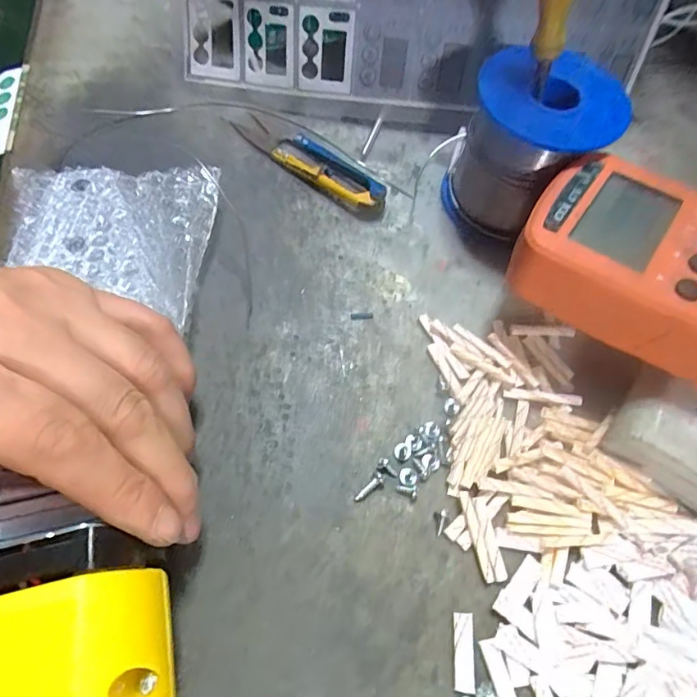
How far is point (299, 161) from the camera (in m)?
0.249
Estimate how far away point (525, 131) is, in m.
0.199
